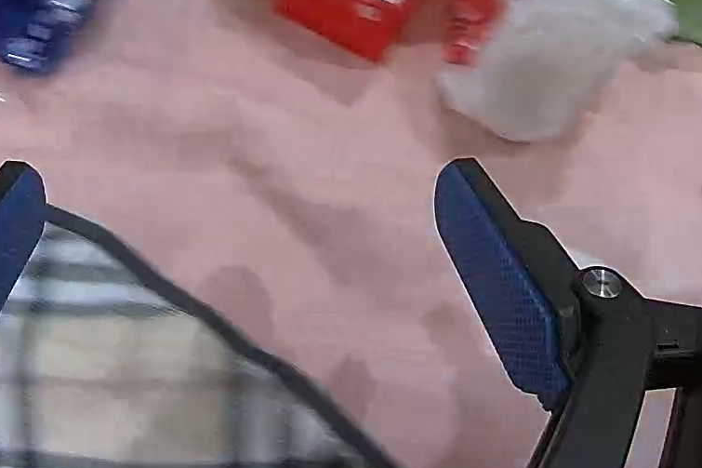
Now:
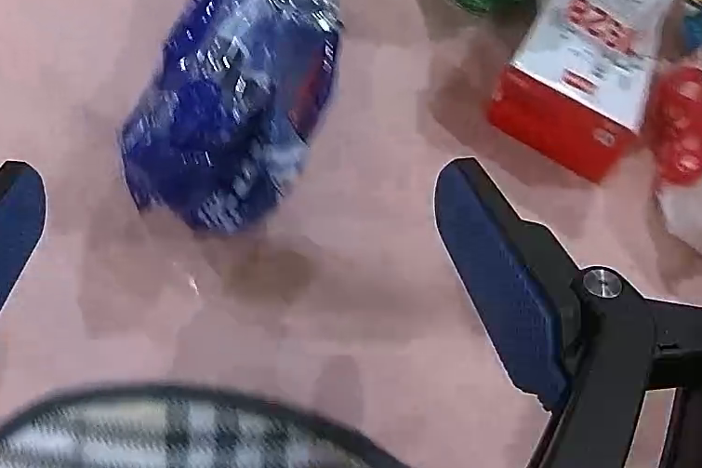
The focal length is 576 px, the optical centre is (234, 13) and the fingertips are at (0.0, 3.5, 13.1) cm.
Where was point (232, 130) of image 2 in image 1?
out of view
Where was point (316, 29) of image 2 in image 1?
out of view
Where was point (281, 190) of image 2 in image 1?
[70, 35]
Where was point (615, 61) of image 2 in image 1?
out of view
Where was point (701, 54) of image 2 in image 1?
out of view
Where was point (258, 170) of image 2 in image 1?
[49, 16]
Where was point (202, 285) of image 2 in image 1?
[13, 115]
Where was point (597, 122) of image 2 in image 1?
out of view
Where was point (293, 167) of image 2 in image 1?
[75, 13]
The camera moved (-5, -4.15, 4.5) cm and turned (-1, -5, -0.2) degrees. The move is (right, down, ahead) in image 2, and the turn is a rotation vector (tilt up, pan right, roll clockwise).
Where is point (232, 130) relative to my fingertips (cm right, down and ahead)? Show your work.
Match in image 1: out of view, so can't triangulate
Estimated depth ≈ 13.1 cm
Right of the camera = (x − centre x) × depth ÷ focal length = (232 − 234) × 13.1 ÷ 576 = 0.0 cm
Down from the camera = (y − centre y) × depth ÷ focal length = (130 − 13) × 13.1 ÷ 576 = 2.7 cm
Offset = (right, down, depth) − fingertips = (0.0, 2.7, 13.1) − (0.0, 3.5, 13.1) = (0.0, -0.8, 0.0) cm
Between the fingers? yes
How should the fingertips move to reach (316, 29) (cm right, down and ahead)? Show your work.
Match in image 1: out of view, so can't triangulate
Estimated depth ≈ 15.1 cm
Right of the camera = (x − centre x) × depth ÷ focal length = (316 − 234) × 15.1 ÷ 576 = 2.1 cm
Down from the camera = (y − centre y) × depth ÷ focal length = (29 − 13) × 15.1 ÷ 576 = 0.4 cm
Offset = (right, down, depth) − fingertips = (2.1, 0.4, 15.1) − (0.0, 3.5, 13.1) = (2.1, -3.1, 2.0) cm
Between the fingers? no
